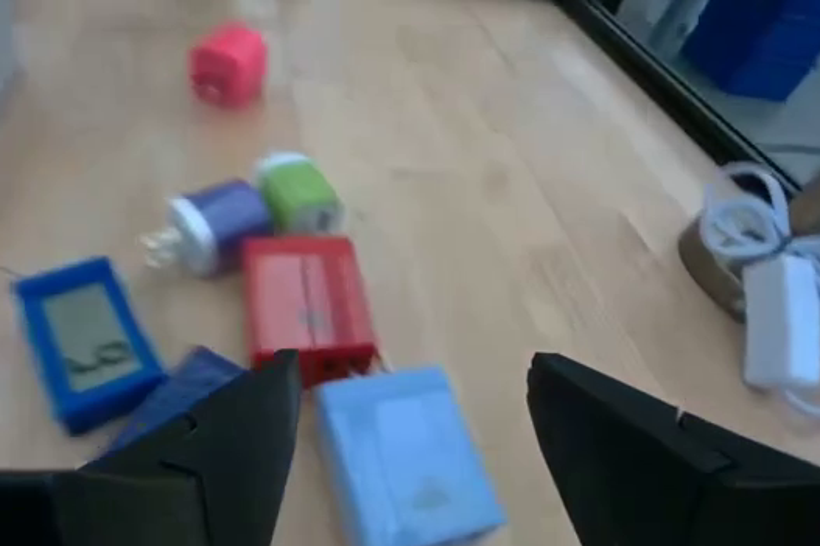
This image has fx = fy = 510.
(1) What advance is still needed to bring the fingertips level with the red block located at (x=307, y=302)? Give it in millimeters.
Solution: 77 mm along the approach axis.
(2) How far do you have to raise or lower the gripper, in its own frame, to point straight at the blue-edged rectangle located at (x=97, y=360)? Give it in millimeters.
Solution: Shift 30 mm down.
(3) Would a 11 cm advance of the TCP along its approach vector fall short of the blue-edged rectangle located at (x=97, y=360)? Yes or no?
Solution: No
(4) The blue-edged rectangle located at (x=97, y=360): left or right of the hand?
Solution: Going by the photo, left.
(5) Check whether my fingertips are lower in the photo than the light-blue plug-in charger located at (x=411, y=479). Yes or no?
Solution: No.
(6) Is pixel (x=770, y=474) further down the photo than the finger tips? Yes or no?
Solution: Yes.
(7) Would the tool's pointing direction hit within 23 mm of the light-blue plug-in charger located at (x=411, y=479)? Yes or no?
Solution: No
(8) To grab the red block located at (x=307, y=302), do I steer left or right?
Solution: For the red block located at (x=307, y=302), it's left.
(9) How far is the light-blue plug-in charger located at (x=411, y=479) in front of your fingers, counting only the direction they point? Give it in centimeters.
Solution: It's 2.4 cm.
